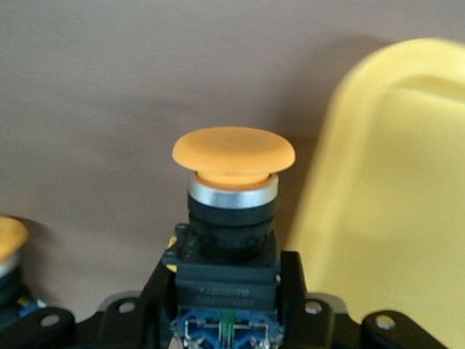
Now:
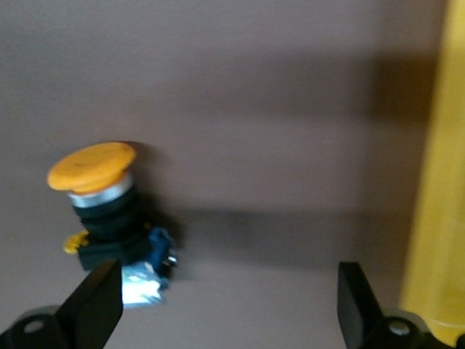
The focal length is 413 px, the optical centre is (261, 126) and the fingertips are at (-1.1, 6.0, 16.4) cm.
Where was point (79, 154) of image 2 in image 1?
out of view
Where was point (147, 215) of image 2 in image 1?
[27, 288]
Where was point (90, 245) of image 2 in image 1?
out of view
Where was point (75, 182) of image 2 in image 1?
out of view
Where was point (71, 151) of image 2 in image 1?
out of view
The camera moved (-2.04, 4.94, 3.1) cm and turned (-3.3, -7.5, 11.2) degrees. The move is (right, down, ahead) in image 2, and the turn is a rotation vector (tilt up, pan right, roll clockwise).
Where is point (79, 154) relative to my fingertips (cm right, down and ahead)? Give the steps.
Match in image 1: out of view, so can't triangulate
Estimated depth: about 19.2 cm
Right of the camera = (x - centre x) * depth / focal length = (79 - 261) * 19.2 / 413 = -8.5 cm
Down from the camera = (y - centre y) * depth / focal length = (154 - 126) * 19.2 / 413 = 1.3 cm
From the fingertips = (right, down, depth) - fingertips = (-8.5, 1.3, 19.2) - (-1.1, 6.0, 16.4) = (-7.4, -4.7, 2.8) cm
If I closed now, would that point be between the fingertips? no
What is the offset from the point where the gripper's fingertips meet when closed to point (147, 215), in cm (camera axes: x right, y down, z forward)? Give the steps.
Match in image 1: (27, 288)
Lens distortion: small
Without the rotation = (27, 288) rotated by (3.3, 7.5, -11.2) degrees = (128, 287)
Shift in y = 287 - 215 = 72 px
Pixels from centre = 287 - 126 = 161 px
Depth = (focal length * move down - pixels from centre * move ahead) / shift = (413 * 4.94 - 161 * 3.1) / 72 = (2040.22 - 499.1) / 72 = 1541.12 / 72 = 21.4 cm
Right of the camera = (x - centre x) * depth / focal length = (147 - 261) * 21.4 / 413 = -5.9 cm
Down from the camera = (y - centre y) * depth / focal length = (215 - 126) * 21.4 / 413 = 4.6 cm
From the fingertips = (right, down, depth) - fingertips = (-5.9, 4.6, 21.4) - (-1.1, 6.0, 16.4) = (-4.8, -1.4, 5.0) cm
If I closed now, would that point be between the fingertips? no
